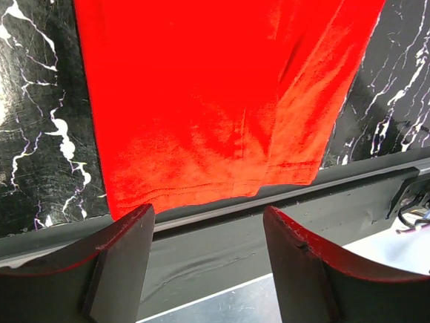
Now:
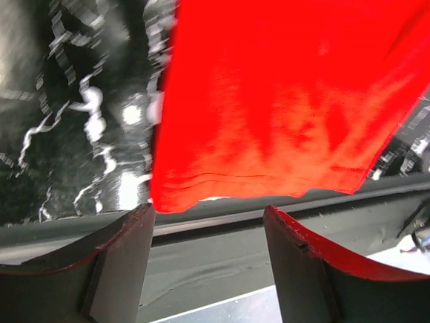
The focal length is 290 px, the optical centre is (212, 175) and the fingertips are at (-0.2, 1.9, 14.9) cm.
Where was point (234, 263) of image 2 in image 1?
[222, 255]
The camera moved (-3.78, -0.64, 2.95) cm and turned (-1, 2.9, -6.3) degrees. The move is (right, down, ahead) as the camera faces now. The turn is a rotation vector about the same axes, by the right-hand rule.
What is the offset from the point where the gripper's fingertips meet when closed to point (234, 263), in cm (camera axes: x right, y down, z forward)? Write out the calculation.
Same point in image 1: (222, 255)
Lens distortion: small
Without the rotation = (222, 255) rotated by (1, -2.9, 6.3) degrees = (199, 249)
Disparity in x = 199 - 234 = -35 px
Pixels from centre = 199 - 212 = -13 px
Depth = (focal length · move right - pixels from centre · move ahead) / disparity = (290 · (-3.78) - (-13) · 2.95) / (-35) = (-1096.2 - (-38.35)) / (-35) = -1057.85 / (-35) = 30.2 cm
Right of the camera = (x - centre x) · depth / focal length = (234 - 212) · 30.2 / 290 = 2.3 cm
Down from the camera = (y - centre y) · depth / focal length = (263 - 175) · 30.2 / 290 = 9.2 cm
From the fingertips = (right, down, depth) - fingertips = (2.3, 9.2, 30.2) - (-0.2, 1.9, 14.9) = (2.5, 7.3, 15.3) cm
Would closing now pinch that exact spot? no
